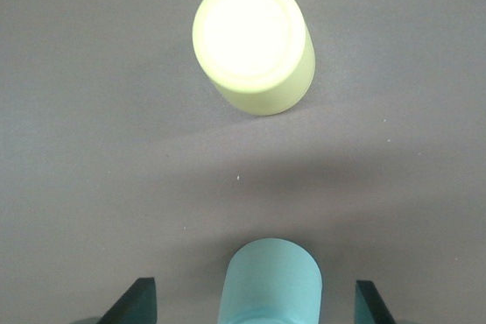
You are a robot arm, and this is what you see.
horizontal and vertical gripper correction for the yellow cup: Left 0.1 inches, up 4.7 inches
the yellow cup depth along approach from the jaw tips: 0.5 inches
